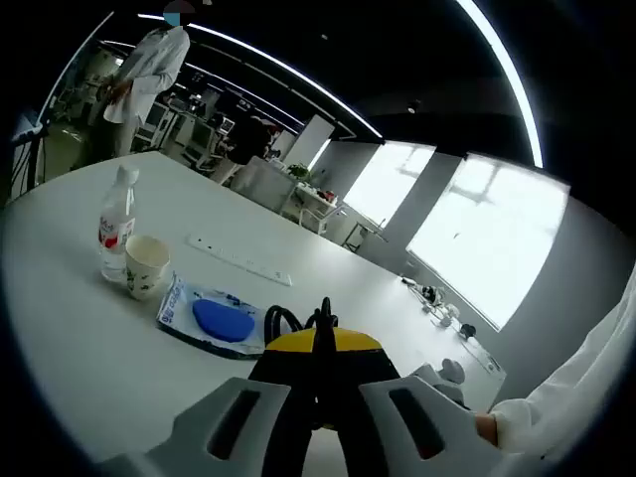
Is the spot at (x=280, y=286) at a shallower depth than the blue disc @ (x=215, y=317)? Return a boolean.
false

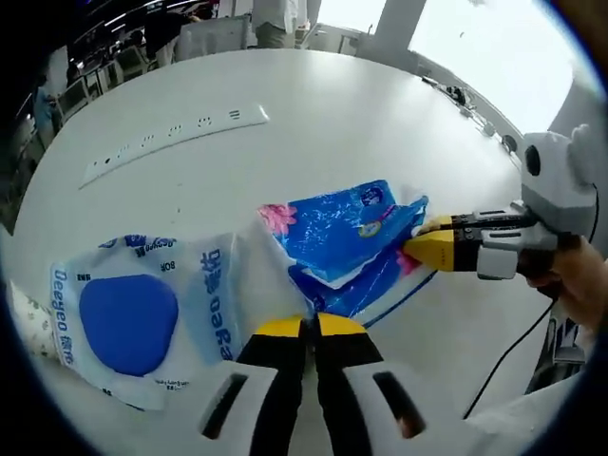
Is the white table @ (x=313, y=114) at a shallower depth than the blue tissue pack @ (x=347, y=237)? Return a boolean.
false

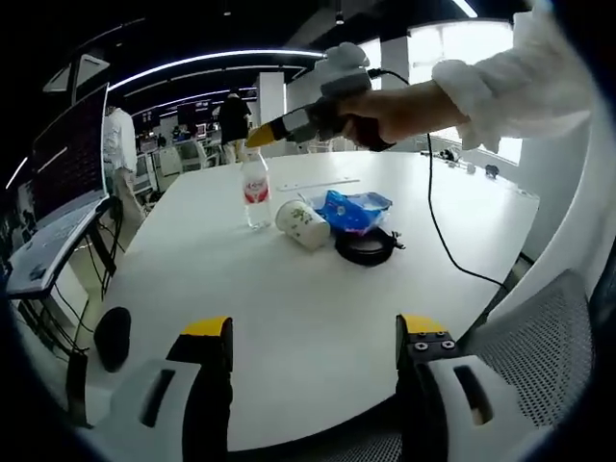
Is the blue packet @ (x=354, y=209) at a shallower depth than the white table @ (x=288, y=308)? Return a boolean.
false

